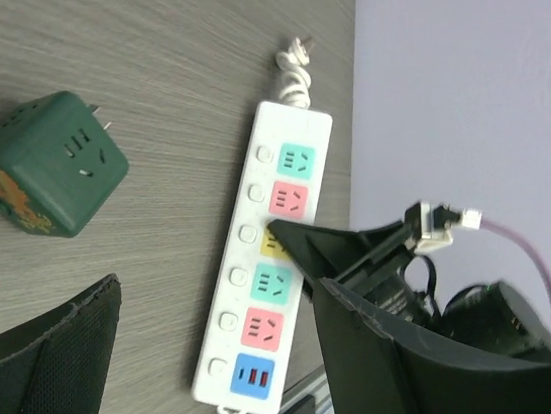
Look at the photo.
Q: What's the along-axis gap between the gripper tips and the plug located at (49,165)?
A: 6.8 centimetres
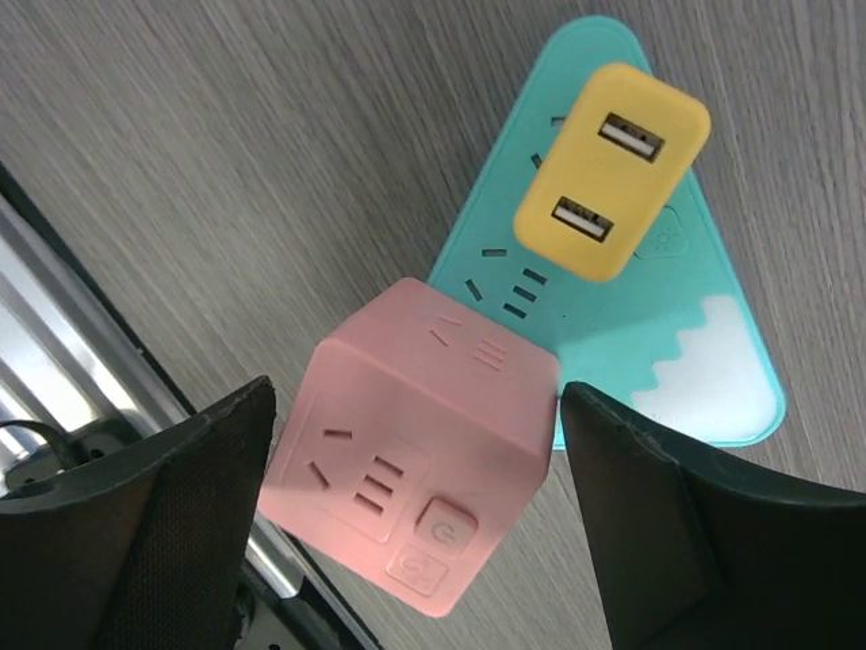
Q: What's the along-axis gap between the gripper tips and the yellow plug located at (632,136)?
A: 1.6 centimetres
